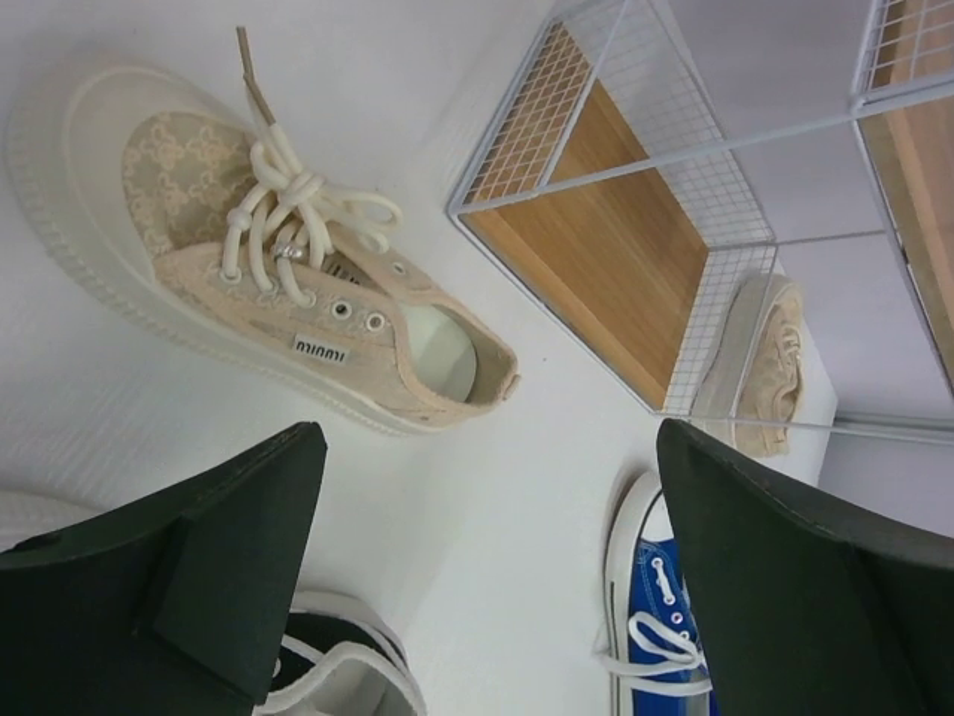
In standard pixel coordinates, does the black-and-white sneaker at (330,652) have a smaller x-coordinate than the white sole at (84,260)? no
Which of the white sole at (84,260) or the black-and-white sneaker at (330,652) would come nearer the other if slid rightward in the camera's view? the white sole
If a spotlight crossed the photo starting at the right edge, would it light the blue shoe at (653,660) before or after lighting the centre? before
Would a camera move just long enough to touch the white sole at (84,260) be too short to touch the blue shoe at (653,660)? yes
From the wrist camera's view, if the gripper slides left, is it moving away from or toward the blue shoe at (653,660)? away from
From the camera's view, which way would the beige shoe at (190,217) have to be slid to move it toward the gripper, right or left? right
